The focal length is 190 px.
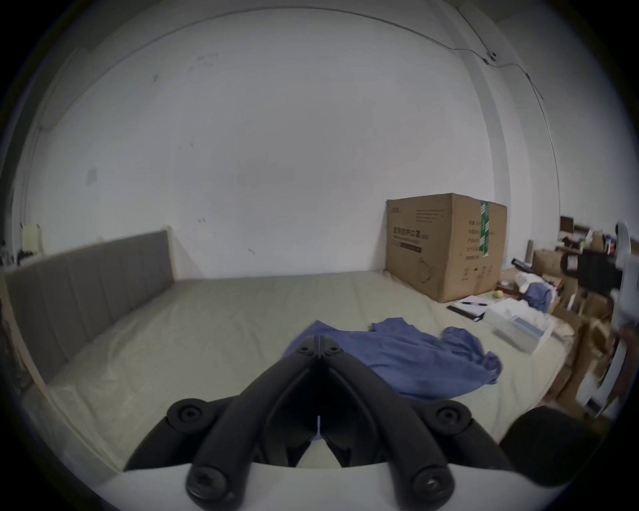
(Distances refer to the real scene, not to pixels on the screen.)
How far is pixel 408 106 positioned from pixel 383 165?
2.127 feet

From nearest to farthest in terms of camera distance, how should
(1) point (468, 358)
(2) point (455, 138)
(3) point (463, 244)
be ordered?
(1) point (468, 358) → (3) point (463, 244) → (2) point (455, 138)

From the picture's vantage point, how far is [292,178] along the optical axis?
1121mm

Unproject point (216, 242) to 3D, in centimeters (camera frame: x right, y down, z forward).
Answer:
(-67.9, -9.1, 112.1)

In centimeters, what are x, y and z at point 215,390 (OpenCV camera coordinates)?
(-24.2, 31.1, 32.0)

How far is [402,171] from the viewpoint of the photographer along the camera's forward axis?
1218mm

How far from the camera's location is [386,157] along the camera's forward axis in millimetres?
1180

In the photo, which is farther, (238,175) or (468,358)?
(238,175)

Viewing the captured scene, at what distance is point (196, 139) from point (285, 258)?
41.51 inches

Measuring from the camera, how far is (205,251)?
112.0 cm

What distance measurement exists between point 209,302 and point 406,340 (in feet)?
2.745

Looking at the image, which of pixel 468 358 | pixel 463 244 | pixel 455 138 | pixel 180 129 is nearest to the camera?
pixel 468 358

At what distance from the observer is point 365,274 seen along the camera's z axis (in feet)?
3.910

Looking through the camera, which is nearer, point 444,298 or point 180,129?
point 444,298

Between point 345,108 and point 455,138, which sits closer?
point 345,108

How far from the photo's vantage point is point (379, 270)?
4.198 ft

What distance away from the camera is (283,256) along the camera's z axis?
121.3 centimetres

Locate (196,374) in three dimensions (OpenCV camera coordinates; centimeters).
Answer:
(-31.8, 30.4, 35.5)

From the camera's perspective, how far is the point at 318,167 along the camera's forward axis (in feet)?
3.708

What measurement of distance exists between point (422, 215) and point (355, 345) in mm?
739

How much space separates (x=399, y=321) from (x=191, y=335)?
0.723 m

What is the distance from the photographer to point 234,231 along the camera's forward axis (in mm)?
1129

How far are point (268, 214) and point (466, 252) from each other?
1.120 m
